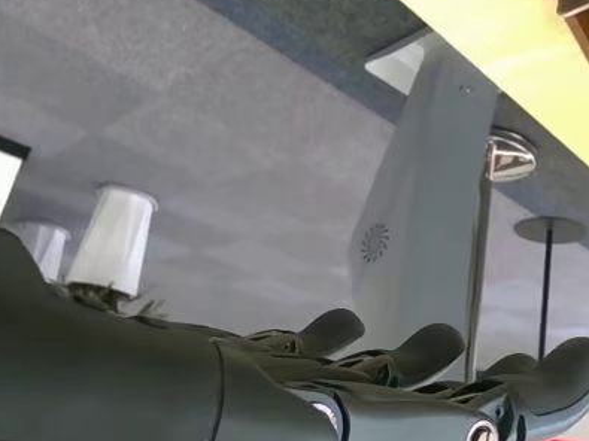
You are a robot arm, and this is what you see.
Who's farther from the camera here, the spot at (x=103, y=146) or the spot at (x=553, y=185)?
spot at (x=103, y=146)

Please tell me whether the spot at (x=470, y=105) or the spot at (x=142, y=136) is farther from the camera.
spot at (x=142, y=136)

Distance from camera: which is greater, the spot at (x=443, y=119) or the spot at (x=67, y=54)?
spot at (x=67, y=54)

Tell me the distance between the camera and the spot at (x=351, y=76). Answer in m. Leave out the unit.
1.7

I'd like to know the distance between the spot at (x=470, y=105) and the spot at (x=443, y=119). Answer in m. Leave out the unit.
0.1

